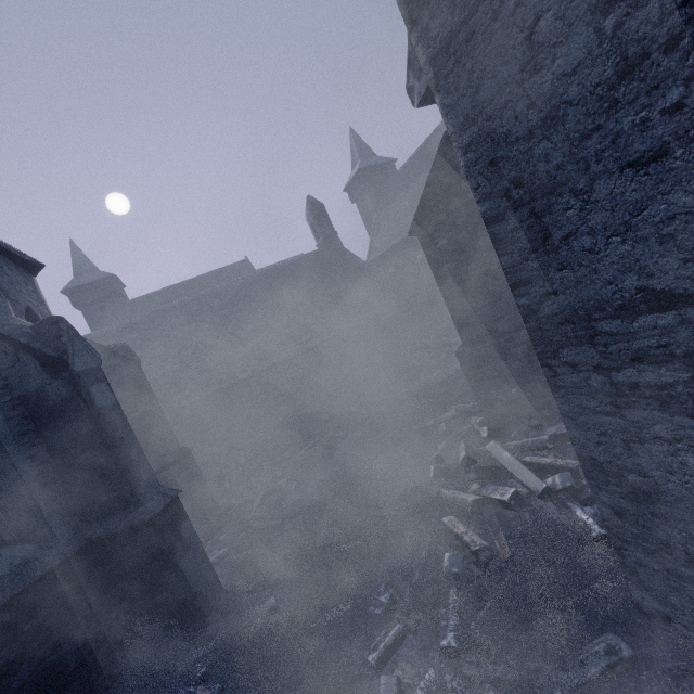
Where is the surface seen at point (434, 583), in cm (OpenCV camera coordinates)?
(112, 303, 444)

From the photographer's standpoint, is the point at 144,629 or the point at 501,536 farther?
the point at 144,629

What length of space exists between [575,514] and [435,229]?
5.02 metres

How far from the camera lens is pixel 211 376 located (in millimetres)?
18438

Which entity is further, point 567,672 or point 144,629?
point 144,629

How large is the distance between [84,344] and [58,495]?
89.1 inches

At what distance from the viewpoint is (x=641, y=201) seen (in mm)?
2035

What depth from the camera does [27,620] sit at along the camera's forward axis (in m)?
4.42

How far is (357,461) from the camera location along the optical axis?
31.1 feet

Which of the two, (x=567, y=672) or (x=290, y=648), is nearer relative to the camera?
(x=567, y=672)

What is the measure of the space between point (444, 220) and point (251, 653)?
725cm

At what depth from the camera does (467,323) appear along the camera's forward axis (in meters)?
6.78

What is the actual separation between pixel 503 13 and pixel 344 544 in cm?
659

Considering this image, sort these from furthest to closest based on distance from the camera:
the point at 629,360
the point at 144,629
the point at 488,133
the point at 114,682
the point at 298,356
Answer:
the point at 298,356, the point at 144,629, the point at 114,682, the point at 488,133, the point at 629,360

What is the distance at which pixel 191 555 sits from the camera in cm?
557

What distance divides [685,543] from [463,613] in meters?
2.50

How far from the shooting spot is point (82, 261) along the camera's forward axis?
105ft

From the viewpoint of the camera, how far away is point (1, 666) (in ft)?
13.5

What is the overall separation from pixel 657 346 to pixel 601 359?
397 mm

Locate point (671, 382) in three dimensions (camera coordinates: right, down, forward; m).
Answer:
(2.15, 0.23, 2.30)

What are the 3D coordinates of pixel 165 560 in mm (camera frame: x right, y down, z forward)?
(-2721, 3193, 5199)

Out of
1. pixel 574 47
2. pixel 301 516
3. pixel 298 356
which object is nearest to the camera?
pixel 574 47

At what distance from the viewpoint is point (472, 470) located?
18.2ft
